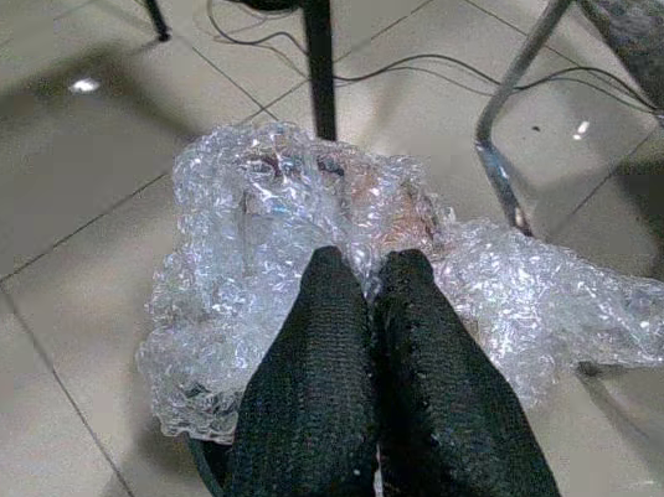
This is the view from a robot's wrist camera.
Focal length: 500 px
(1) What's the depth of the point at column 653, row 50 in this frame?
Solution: About 46.4 centimeters.
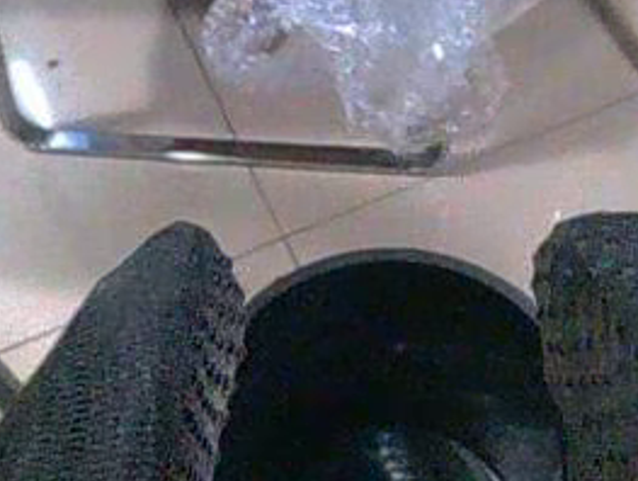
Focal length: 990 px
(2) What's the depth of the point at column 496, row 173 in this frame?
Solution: About 96.7 centimeters.
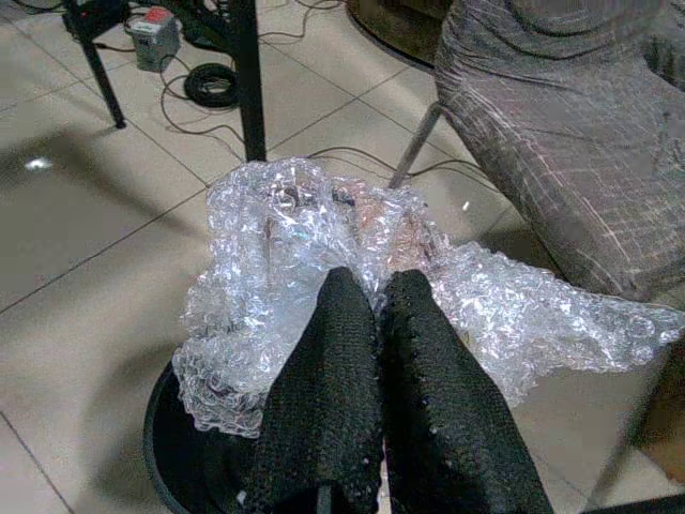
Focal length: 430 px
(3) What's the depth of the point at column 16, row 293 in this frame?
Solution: About 80.4 centimeters.
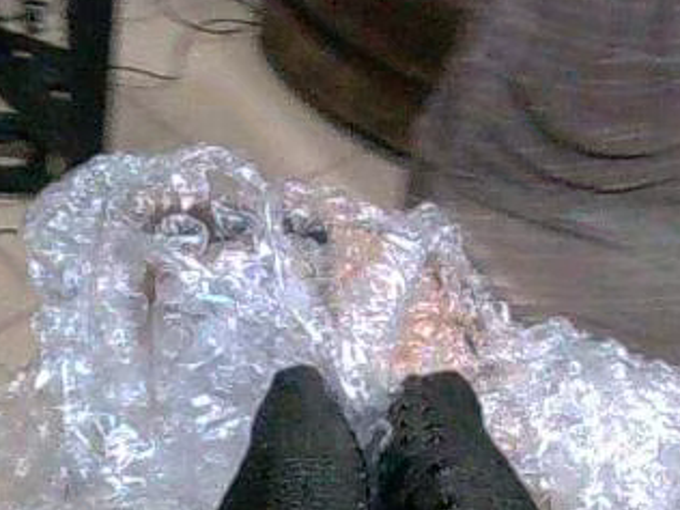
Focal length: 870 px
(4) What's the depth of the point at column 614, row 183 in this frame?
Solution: About 87.3 centimeters.
